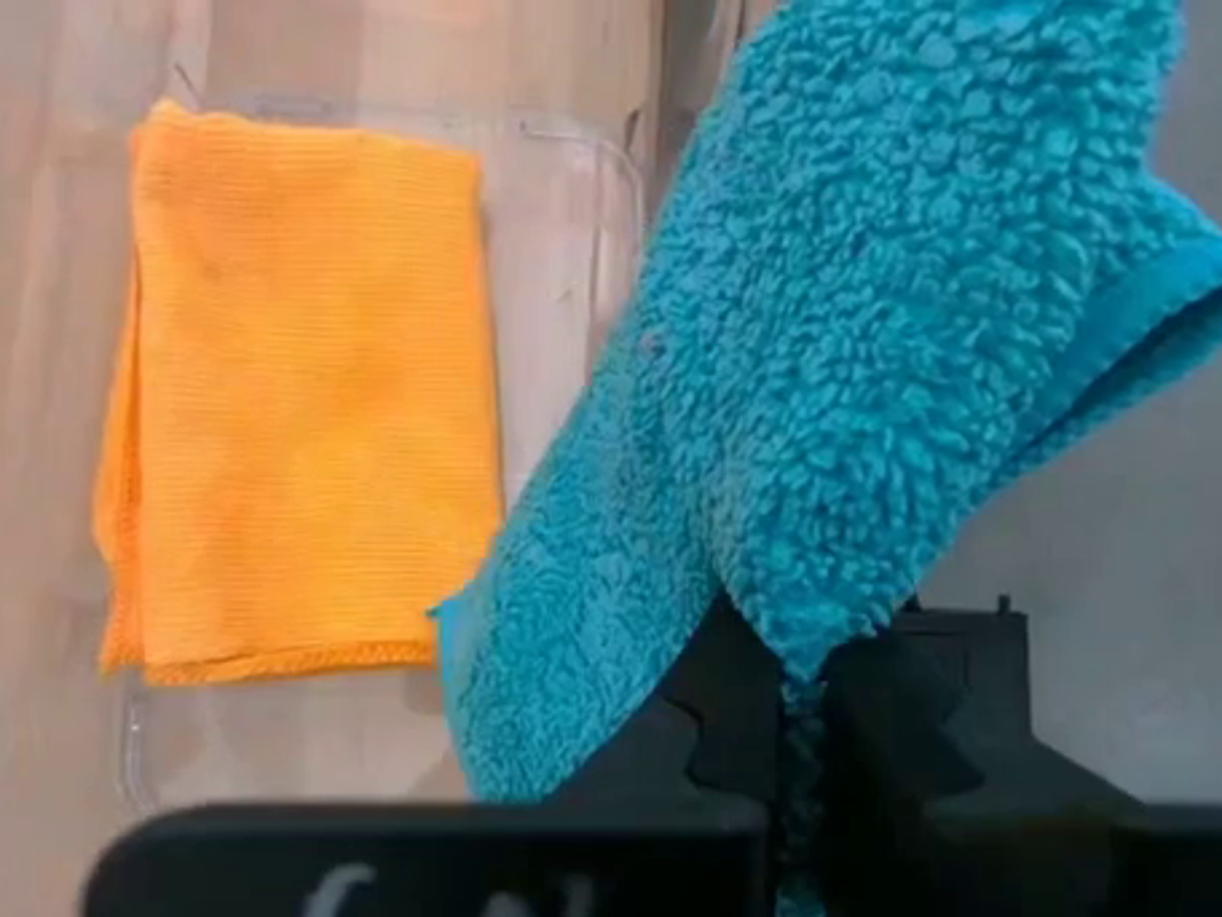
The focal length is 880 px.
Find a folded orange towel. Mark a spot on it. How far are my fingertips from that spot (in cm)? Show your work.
Where the fingertips would meet: at (768, 631), depth ≈ 10.9 cm
Folded orange towel: at (301, 376), depth ≈ 23.9 cm
Forward = object depth - fingertip depth = 23.9 - 10.9 = 13.0 cm
Right of the fingertips ≈ -11.6 cm
Down from the fingertips ≈ -4.8 cm
Distance = sqrt(forward^2 + right^2 + down^2) = sqrt(13.0^2 + (-11.6)^2 + (-4.8)^2) = 18.1 cm
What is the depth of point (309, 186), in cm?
24.3
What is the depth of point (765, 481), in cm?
9.1
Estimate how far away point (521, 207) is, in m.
0.281
